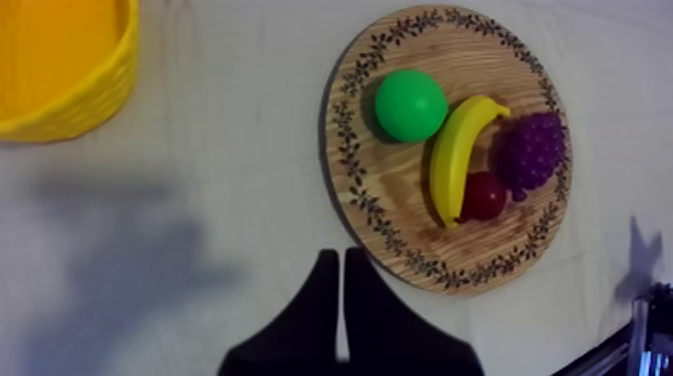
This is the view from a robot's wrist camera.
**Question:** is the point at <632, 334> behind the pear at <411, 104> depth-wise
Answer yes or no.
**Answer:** yes

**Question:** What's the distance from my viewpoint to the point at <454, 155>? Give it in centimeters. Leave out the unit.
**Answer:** 36.2

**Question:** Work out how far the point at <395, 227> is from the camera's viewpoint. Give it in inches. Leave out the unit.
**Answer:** 14.8

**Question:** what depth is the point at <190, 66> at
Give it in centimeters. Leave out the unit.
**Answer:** 34.8

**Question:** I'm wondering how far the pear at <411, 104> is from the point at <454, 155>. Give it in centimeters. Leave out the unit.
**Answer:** 6.8

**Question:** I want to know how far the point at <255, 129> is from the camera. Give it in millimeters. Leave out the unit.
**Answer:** 359

